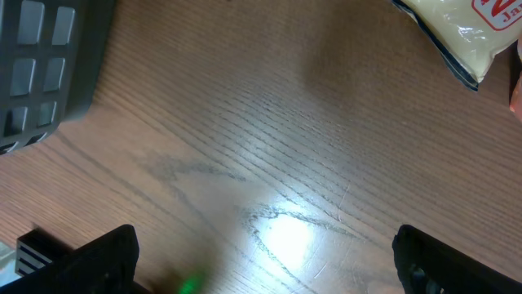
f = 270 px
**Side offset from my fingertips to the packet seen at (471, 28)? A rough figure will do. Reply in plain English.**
For the fingers to line up with the packet seen at (471, 28), the hand should shift 105 mm right.

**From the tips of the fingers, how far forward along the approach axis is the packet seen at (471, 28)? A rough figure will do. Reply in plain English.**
Depth-wise, along the approach, the packet seen at (471, 28) lies in front of the fingers by 74 mm.

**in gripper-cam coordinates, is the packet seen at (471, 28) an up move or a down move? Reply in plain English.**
Going by the hand-eye camera, the hand must shift toward the packet seen at (471, 28) up.

